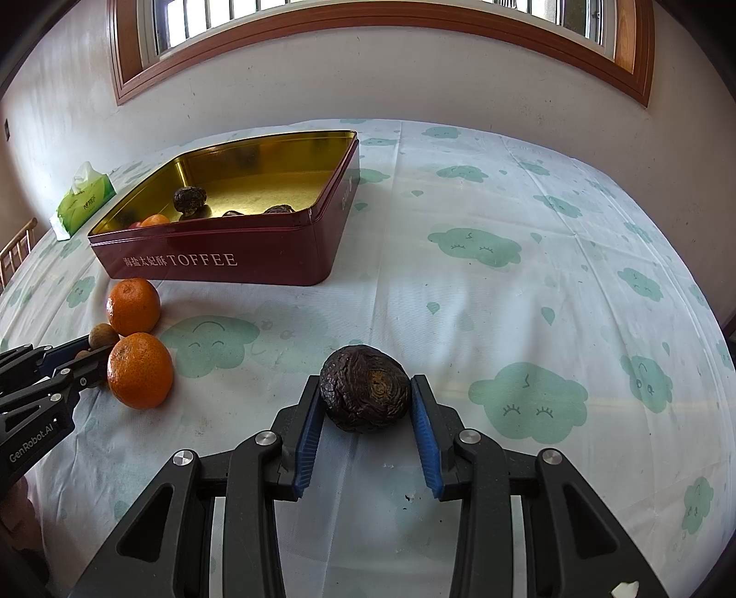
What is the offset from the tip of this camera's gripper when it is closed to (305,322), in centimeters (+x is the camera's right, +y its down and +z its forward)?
(-3.5, -3.1, 2.5)

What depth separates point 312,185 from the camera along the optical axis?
263 mm

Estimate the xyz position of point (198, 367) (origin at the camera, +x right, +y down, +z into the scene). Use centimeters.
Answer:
(-9.3, 3.1, 13.6)

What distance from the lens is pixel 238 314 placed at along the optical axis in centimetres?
15.9

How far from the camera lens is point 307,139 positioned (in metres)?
0.25

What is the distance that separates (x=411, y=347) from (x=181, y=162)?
35.2cm

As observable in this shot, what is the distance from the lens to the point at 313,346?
0.14 meters

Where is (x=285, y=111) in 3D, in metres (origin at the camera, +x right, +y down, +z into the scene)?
(-0.194, -0.483, 0.535)

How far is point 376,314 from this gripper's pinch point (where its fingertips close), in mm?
45

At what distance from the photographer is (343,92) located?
19.33 inches

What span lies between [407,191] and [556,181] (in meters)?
0.25

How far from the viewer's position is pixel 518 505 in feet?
0.29

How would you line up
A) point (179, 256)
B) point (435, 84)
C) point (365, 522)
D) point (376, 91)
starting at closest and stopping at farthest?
point (365, 522), point (179, 256), point (435, 84), point (376, 91)

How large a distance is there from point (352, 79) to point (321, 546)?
714 mm

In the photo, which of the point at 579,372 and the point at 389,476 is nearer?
the point at 389,476

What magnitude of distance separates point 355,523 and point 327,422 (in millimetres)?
47

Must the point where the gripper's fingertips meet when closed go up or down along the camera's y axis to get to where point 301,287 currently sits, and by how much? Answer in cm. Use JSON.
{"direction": "up", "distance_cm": 5.2}

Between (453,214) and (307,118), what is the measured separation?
1.768ft

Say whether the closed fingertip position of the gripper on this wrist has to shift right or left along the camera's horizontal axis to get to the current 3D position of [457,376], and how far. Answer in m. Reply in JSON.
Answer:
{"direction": "right", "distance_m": 0.043}

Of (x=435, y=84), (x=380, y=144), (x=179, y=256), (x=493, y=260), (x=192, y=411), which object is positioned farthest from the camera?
(x=435, y=84)

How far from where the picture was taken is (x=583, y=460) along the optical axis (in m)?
0.10

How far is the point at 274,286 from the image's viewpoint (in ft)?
0.57

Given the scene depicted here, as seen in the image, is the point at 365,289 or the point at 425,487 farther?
the point at 365,289

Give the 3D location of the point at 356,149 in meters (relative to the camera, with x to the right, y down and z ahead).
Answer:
(-0.009, -0.144, 0.221)

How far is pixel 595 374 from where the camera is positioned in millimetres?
125

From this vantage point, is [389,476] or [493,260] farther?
[493,260]

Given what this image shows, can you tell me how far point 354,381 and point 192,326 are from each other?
0.384 ft
